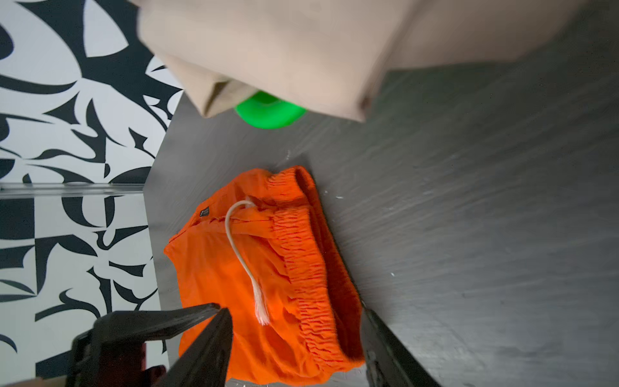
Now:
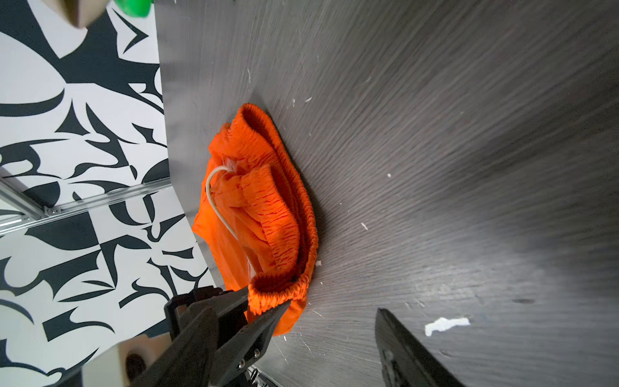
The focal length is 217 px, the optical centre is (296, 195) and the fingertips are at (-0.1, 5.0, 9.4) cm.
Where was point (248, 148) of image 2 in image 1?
[287, 200]
